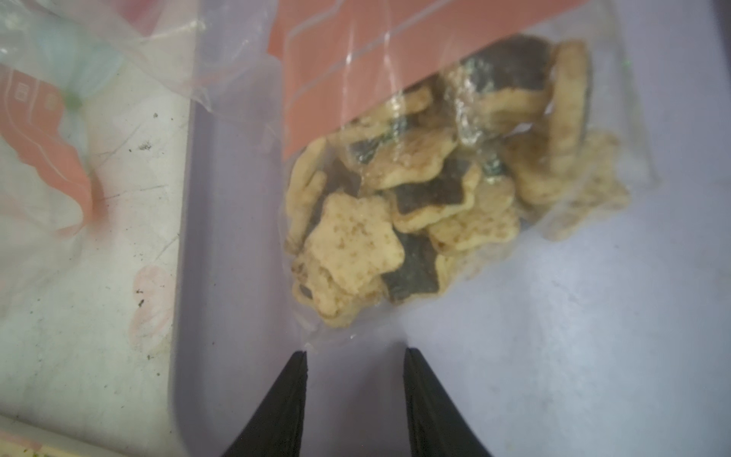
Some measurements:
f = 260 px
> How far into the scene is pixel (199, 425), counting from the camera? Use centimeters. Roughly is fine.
11 cm or so.
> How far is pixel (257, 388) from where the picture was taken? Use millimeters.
Close to 111 mm.
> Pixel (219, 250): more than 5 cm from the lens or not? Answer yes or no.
Yes
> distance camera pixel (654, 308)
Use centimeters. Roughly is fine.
It's 9 cm away.
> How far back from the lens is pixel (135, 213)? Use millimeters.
Pixel (135, 213) sits about 137 mm away.
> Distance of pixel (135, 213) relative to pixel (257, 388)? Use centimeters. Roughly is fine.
They're about 11 cm apart.
